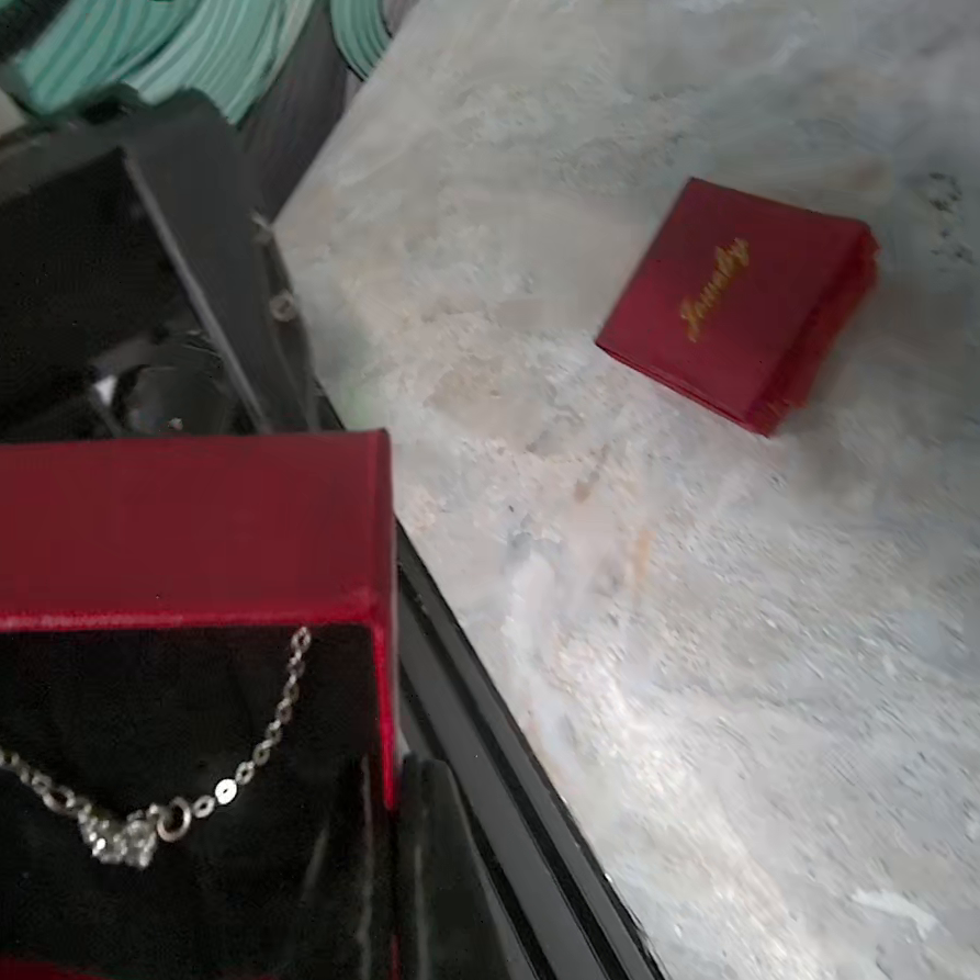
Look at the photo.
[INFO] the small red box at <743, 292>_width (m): 0.08
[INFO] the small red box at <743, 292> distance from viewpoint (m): 0.31
